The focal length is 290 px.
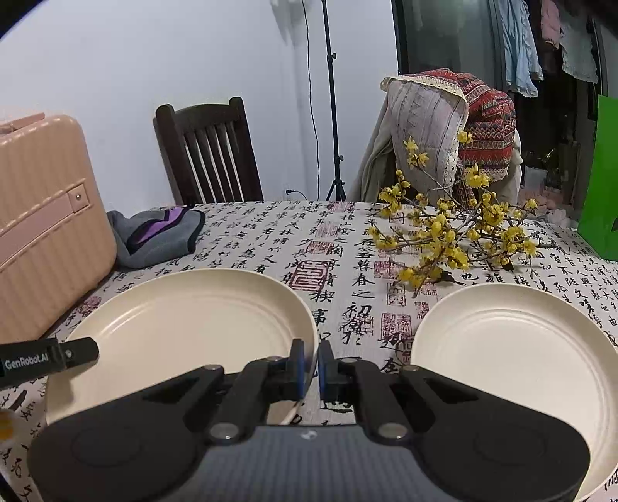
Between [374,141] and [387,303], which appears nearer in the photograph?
[387,303]

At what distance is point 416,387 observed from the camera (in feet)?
0.242

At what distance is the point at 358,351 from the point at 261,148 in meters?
1.114

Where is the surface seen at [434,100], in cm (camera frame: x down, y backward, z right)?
(-52.0, -65.9, 36.2)

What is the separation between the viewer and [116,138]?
0.445 m

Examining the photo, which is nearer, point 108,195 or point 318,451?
point 318,451

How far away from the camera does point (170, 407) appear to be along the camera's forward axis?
60 mm

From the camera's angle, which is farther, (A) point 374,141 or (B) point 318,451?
(A) point 374,141

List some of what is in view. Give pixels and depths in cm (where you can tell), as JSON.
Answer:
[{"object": "plate", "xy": [185, 321], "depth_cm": 20.4}, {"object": "yellow flower branch", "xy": [444, 239], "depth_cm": 25.5}, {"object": "green bag", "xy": [603, 185]}]

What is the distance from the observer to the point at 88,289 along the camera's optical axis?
287 mm

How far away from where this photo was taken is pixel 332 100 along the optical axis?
1.252 metres

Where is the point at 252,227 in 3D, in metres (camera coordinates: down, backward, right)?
(-0.076, -0.414, -0.085)

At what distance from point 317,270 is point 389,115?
774 mm

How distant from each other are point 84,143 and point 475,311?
1.503 feet

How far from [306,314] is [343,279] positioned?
0.418ft

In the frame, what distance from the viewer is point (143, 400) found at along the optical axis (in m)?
0.061

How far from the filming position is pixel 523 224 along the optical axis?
0.378 m

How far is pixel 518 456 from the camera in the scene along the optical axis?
3.8 centimetres
